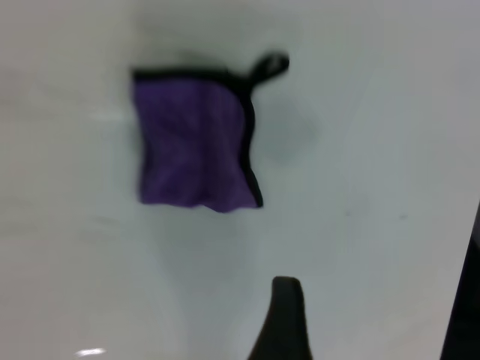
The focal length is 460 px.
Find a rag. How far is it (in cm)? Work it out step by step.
Pixel: (196, 143)
Edges: (210, 69), (220, 211)
Size in pixels = sqrt((220 - 210)**2 + (211 - 69)**2) = 142 px
True size ~ 12.5 cm
Depth = focal length * true size / size in pixels = 460 * 12.5 / 142 = 40.5 cm
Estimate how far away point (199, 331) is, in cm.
44.7
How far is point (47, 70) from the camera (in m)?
0.362
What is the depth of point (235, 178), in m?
0.404
